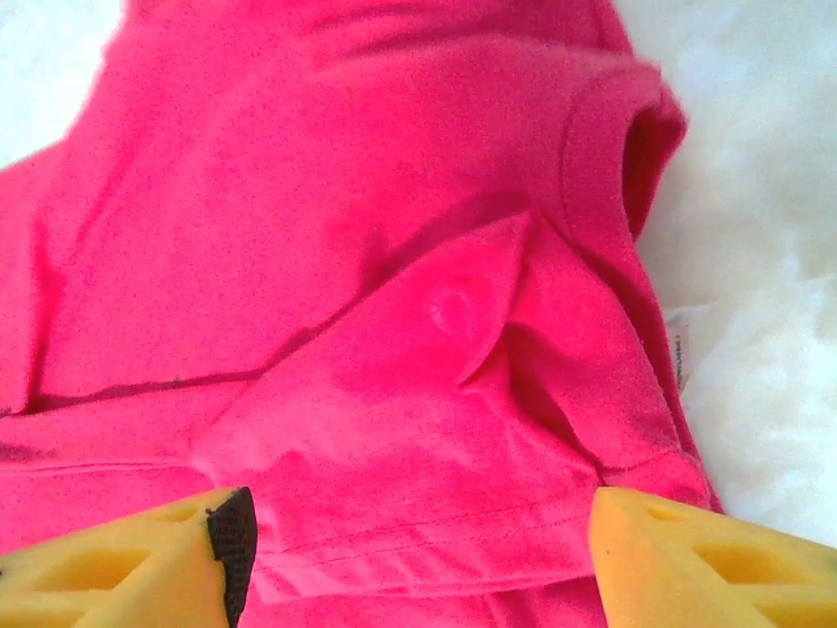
the red cloth near 321,267 offset above or below gripper aim (wrist camera) (inches; use signs: + is down) ... -0.1
hand lateral shift for the red cloth near 321,267 (inches; use signs: + is right) ... -1.5
the red cloth near 321,267 depth value (inches) ... 8.0
